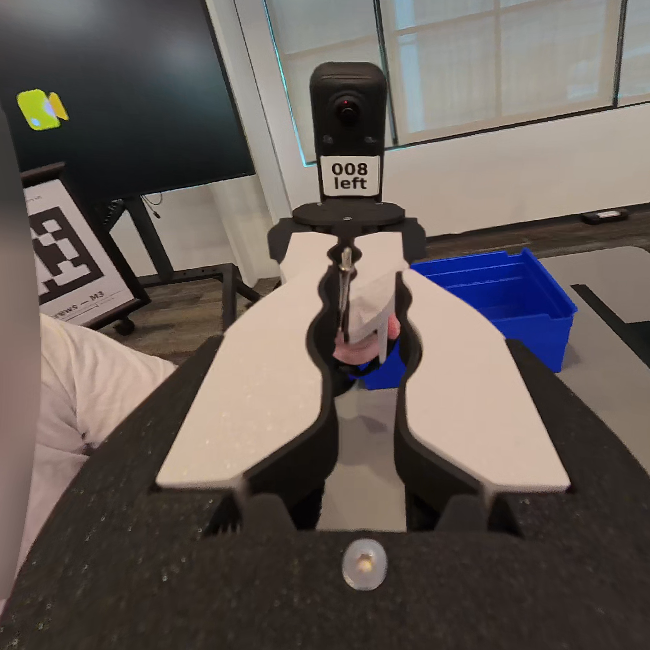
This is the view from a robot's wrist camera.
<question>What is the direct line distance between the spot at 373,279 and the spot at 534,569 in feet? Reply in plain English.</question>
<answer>I'd say 0.4 ft.</answer>
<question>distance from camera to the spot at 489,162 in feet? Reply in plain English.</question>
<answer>The spot at 489,162 sits about 8.5 ft away.</answer>
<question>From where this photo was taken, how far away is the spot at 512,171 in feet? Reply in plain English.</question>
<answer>Approximately 8.5 ft.</answer>
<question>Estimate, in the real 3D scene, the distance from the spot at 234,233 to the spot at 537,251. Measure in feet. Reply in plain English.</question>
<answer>They're about 7.1 ft apart.</answer>
